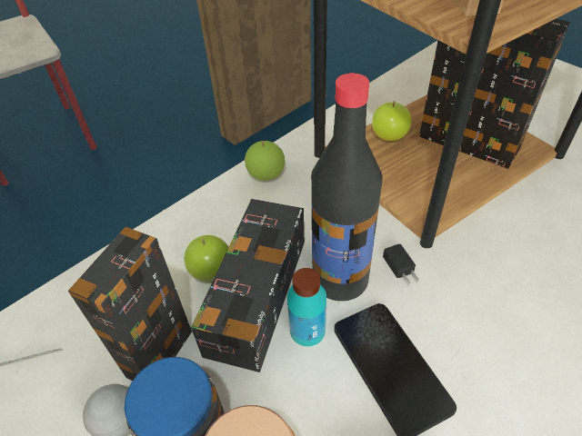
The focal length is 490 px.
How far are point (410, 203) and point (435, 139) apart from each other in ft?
0.498

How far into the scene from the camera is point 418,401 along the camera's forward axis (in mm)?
540

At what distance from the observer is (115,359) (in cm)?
53.8

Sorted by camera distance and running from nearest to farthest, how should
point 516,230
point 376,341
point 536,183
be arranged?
point 376,341 → point 516,230 → point 536,183

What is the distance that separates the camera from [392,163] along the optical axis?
79.6 cm

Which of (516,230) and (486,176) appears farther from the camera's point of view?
(486,176)

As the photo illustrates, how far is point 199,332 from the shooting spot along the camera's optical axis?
1.781 ft

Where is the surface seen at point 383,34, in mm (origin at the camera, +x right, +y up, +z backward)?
(517, 1031, -2758)

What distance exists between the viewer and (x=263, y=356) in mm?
578

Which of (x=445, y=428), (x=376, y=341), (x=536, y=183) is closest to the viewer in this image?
(x=445, y=428)

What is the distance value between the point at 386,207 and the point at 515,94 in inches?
9.38

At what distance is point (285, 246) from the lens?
1.999ft

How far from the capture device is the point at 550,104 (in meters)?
0.902

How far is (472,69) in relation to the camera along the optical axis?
1.583 feet

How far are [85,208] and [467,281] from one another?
1.653 m

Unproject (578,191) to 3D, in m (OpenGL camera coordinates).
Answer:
(0.441, 0.041, -0.754)

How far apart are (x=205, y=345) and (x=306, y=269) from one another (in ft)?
0.486

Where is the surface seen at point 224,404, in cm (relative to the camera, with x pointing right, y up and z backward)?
(-7.5, -21.0, -55.4)

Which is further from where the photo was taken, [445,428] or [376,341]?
[376,341]

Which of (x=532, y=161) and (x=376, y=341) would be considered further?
(x=532, y=161)

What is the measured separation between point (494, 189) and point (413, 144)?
15.2 centimetres

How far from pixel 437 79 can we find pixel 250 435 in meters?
0.581

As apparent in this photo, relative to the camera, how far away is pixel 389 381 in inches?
21.91
